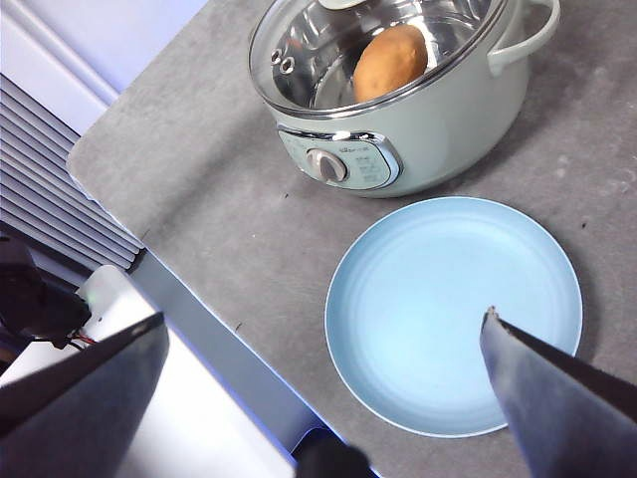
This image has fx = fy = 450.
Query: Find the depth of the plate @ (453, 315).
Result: 371 mm
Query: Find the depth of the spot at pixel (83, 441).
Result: 91 mm
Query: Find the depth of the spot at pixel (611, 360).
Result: 315 mm
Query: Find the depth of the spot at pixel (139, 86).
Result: 798 mm
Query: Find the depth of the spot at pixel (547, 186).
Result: 395 mm
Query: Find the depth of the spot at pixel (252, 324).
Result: 455 mm
